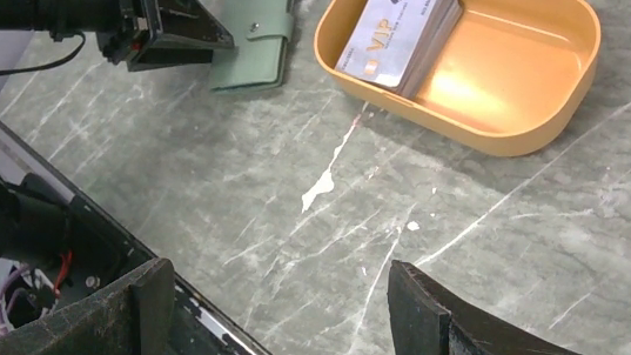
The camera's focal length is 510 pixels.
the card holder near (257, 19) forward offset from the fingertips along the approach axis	35.0 centimeters
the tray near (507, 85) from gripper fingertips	26.8 centimeters
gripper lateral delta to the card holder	3.3 centimeters left
